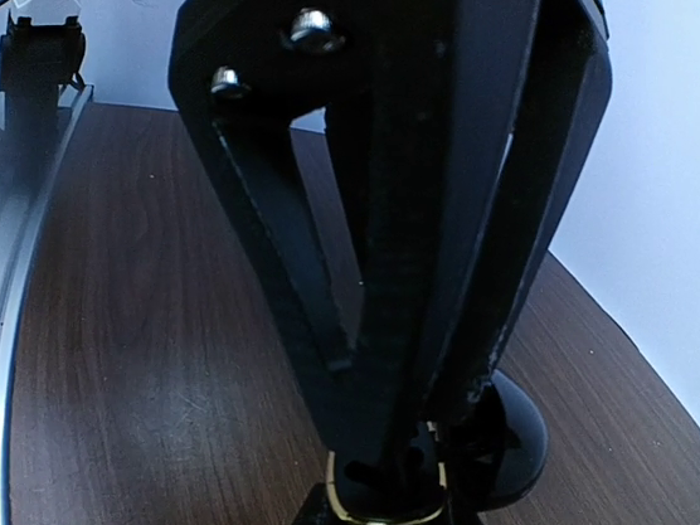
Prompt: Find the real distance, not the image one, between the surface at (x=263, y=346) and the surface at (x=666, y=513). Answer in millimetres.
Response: I'd say 407 millimetres.

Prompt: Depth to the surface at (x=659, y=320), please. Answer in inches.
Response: Estimated at 20.0 inches.

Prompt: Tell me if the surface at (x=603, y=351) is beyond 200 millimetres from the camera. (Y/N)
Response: Y

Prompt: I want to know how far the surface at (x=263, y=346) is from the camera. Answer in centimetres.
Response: Estimated at 29.8 centimetres.

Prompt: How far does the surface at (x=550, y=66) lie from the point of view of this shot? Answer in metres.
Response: The camera is 0.061 metres from the surface at (x=550, y=66).

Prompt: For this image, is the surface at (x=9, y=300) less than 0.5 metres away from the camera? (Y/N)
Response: Y

